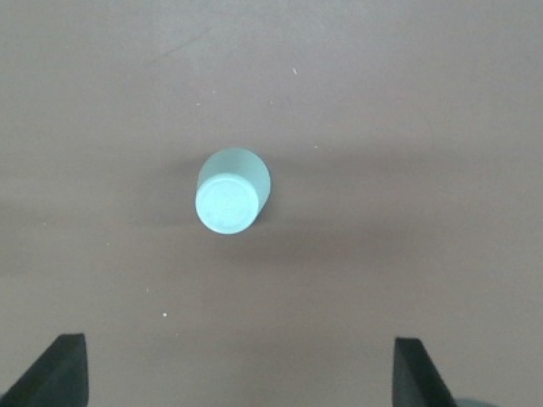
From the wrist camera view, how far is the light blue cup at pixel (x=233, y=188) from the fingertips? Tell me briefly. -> approx 30 centimeters
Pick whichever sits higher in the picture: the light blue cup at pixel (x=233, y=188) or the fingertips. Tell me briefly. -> In the picture, the light blue cup at pixel (x=233, y=188) appears higher than the fingertips.
